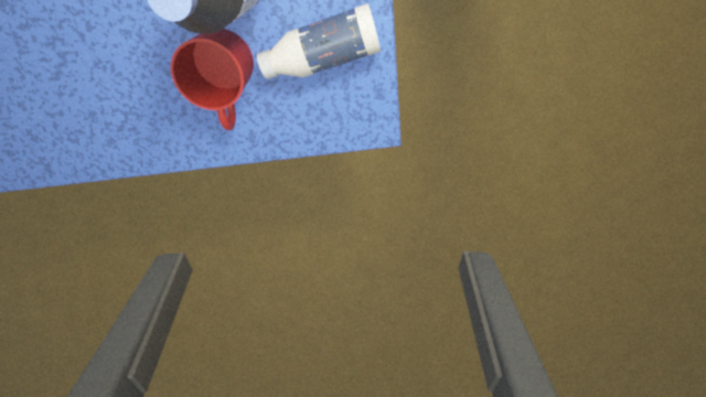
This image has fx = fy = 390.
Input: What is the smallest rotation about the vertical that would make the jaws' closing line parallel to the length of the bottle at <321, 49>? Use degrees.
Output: 17
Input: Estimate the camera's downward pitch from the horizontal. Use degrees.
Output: 56
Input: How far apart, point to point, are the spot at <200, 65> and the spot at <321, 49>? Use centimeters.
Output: 16
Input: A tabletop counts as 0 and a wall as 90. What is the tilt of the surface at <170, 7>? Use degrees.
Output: 0
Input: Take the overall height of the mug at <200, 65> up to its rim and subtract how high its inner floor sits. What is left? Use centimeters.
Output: 6
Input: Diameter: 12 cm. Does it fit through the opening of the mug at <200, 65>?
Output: no
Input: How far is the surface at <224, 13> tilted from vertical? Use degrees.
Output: 30
